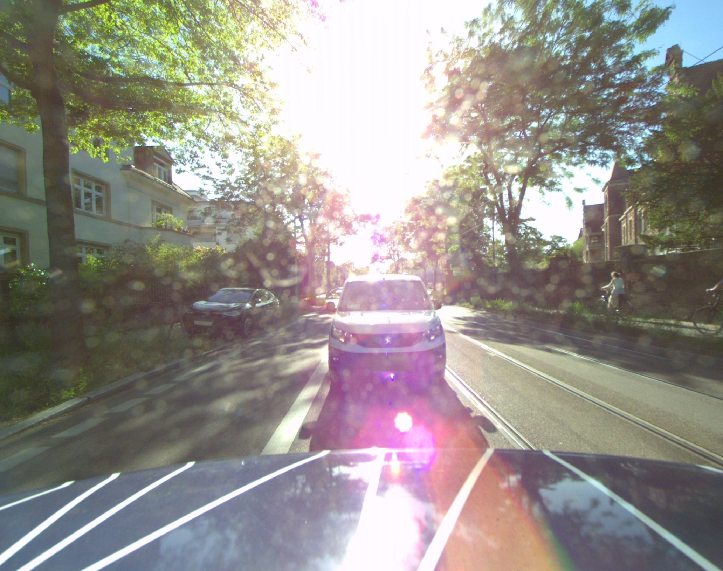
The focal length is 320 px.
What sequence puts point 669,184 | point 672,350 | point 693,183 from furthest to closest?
point 693,183
point 669,184
point 672,350

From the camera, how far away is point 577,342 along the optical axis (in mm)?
8821

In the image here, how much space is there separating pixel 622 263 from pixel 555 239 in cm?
6942

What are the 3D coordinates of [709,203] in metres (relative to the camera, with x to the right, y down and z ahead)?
(13.34, -3.13, 11.31)

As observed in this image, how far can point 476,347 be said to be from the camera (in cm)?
829

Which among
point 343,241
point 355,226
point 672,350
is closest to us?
point 672,350

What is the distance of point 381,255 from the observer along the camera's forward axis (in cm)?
7261

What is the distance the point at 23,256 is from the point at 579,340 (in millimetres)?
20132

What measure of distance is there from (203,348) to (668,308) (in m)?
14.7

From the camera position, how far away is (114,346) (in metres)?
6.99

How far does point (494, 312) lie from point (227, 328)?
12891 millimetres

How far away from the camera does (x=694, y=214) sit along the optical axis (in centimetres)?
1467

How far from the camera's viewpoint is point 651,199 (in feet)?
42.4

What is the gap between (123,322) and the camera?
11195mm

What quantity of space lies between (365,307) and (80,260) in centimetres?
1635

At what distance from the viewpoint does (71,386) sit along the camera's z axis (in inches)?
209

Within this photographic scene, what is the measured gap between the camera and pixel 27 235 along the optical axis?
13.4m

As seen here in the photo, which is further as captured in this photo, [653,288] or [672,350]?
[653,288]

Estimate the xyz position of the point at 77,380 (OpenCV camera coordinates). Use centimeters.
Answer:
(-457, 154, 549)

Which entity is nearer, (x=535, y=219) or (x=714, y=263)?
(x=714, y=263)

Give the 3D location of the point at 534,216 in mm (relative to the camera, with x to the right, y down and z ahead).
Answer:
(24023, -9526, 42518)

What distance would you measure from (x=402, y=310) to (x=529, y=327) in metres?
8.03

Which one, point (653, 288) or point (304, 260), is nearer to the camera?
point (653, 288)
